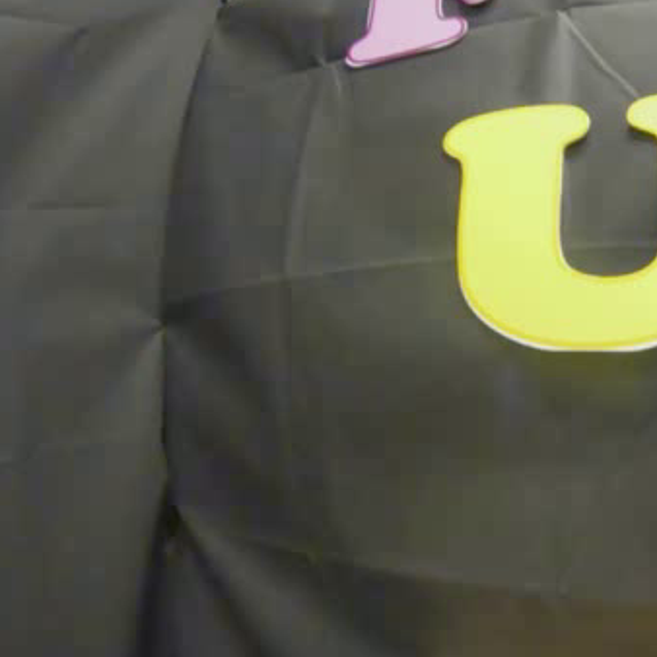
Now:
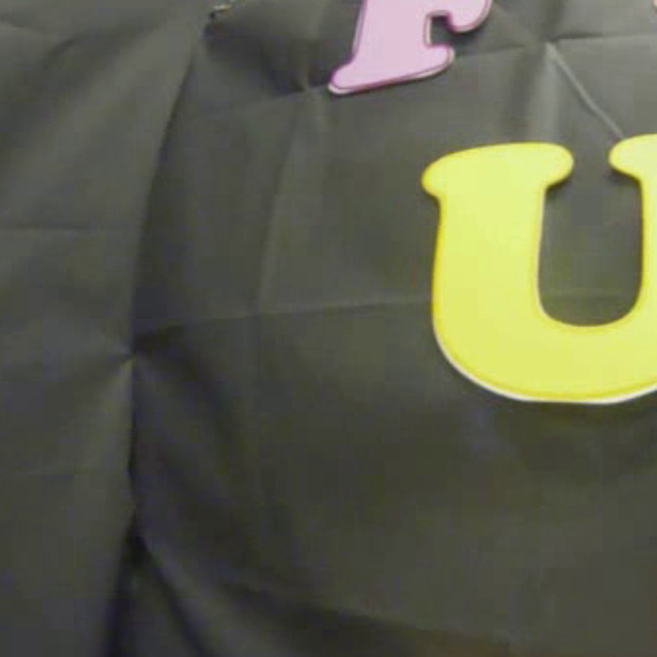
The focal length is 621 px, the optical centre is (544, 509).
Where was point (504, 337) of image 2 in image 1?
[529, 289]
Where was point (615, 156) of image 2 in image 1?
[631, 114]
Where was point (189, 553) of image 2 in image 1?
[224, 518]
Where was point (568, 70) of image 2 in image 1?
[581, 36]
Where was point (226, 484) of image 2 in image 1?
[258, 449]
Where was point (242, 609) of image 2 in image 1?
[276, 572]
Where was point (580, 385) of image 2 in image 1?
[607, 334]
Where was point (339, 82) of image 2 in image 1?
[355, 56]
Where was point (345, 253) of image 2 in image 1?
[367, 217]
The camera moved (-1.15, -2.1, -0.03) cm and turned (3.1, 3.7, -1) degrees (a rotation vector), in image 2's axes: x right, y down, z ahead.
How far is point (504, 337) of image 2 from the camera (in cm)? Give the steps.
In image 1: (529, 289)
Lens distortion: too large to triangulate
Depth by eye ≈ 62.9 cm
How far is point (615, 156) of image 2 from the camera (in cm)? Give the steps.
In image 1: (631, 114)
Lens distortion: too large to triangulate
Depth by eye ≈ 57.5 cm
